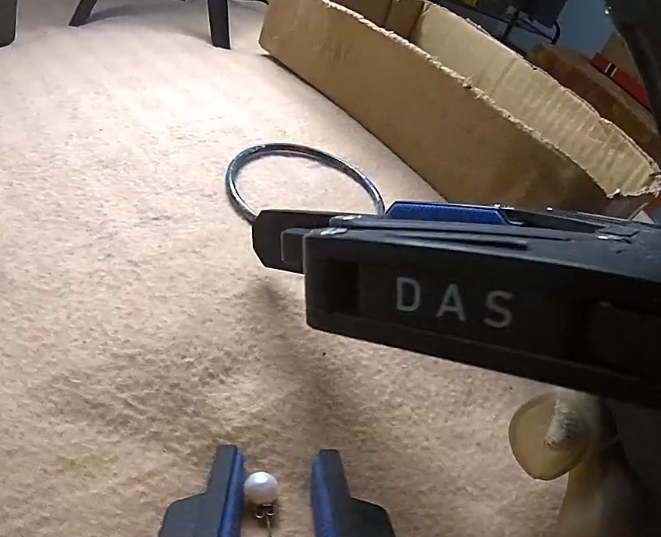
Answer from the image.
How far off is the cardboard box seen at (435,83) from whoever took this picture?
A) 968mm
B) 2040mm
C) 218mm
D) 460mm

C) 218mm

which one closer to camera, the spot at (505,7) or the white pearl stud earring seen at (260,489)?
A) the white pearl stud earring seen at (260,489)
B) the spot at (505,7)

A) the white pearl stud earring seen at (260,489)

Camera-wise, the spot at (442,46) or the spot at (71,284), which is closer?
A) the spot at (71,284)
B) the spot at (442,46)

A) the spot at (71,284)

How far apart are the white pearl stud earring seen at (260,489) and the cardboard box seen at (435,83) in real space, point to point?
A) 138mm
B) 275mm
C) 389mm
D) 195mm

D) 195mm

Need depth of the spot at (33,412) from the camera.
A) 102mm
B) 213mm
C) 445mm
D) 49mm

A) 102mm

